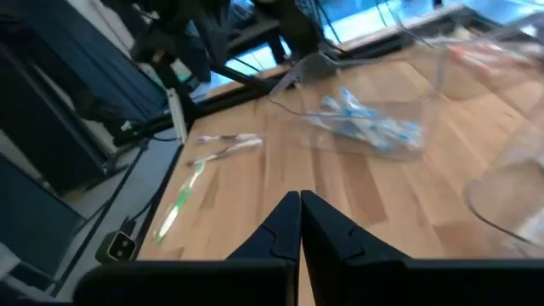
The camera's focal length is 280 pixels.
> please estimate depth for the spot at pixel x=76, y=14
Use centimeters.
258.2 cm.
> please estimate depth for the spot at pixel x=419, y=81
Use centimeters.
53.3 cm.
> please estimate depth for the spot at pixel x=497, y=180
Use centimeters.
32.9 cm.
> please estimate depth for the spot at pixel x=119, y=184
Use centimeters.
236.6 cm.
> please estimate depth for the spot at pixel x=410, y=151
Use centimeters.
40.4 cm.
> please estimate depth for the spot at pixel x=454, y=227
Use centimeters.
30.7 cm.
